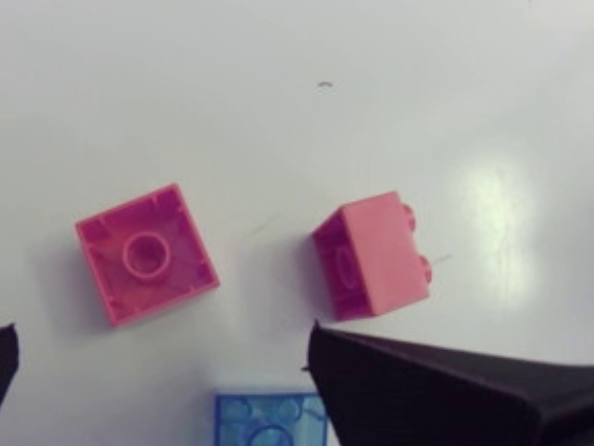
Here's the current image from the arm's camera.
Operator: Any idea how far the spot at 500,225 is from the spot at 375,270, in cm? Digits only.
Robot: 8.0
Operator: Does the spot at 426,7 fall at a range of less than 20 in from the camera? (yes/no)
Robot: yes
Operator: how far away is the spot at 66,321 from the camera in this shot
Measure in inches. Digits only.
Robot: 5.2
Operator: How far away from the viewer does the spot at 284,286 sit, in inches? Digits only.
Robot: 5.9
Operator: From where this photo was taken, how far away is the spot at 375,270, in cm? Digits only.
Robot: 12.6
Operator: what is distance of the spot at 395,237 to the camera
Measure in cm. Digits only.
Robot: 12.9
